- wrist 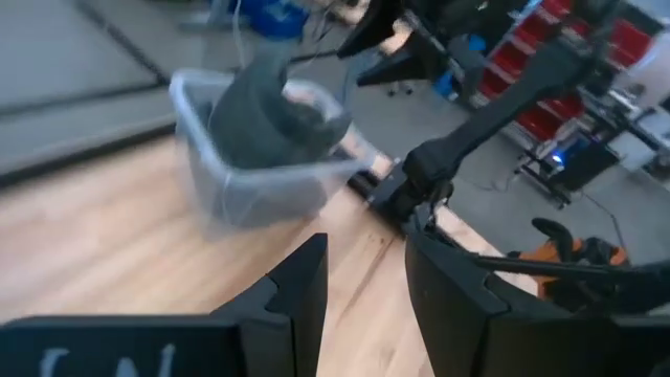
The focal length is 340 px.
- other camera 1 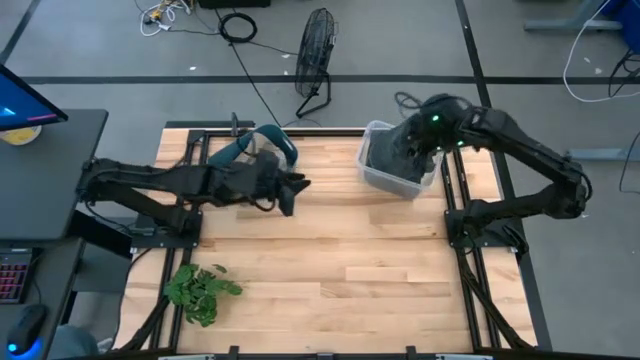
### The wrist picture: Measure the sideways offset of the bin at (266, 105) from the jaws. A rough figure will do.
Left by 100 millimetres

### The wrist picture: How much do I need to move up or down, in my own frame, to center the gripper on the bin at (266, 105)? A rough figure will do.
Up by 13 millimetres

